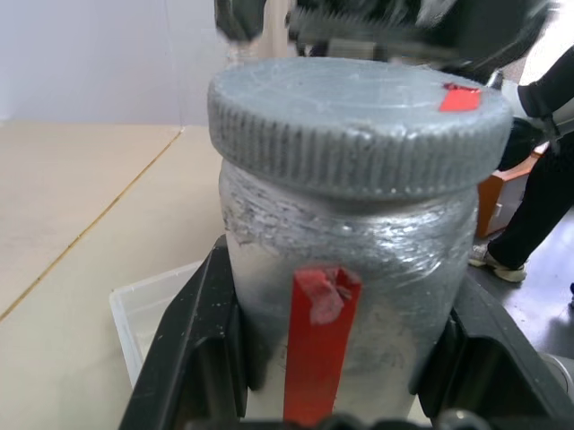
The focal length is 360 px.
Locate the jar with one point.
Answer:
[346,304]

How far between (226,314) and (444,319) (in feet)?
0.12

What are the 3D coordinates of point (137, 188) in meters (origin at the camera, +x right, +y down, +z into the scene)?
(-0.194, -0.036, 0.456)

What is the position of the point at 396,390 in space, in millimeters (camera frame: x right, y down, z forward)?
(21, 33, 66)

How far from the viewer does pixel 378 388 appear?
0.06 meters

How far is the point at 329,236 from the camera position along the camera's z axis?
53 mm

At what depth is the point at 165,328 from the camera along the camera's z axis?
61mm

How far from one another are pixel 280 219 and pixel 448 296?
32mm

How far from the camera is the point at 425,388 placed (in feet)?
0.23

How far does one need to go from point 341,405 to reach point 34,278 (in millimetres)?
351

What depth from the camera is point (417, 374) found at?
0.219 ft

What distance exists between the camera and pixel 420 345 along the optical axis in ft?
0.20

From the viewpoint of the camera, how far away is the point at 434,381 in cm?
6.7

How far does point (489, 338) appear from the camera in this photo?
2.31 inches
